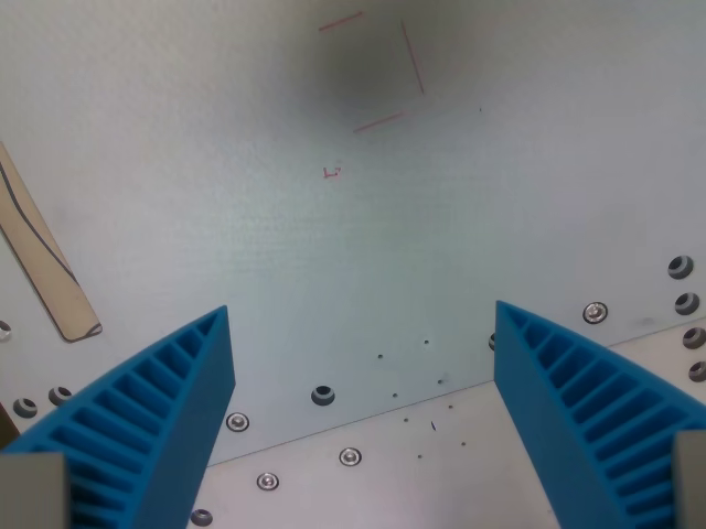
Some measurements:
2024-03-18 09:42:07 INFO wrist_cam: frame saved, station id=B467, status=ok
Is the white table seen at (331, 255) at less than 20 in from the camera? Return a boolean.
true
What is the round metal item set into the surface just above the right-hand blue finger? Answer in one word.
Screw
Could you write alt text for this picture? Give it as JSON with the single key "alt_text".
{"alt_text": "Two blue ribbed gripper fingers above a pale surface with drilled holes, faint red marks and a flat tan strip at the left edge."}
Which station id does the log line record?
Station B467
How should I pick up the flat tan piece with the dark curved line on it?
Gently, gripping its long edges.
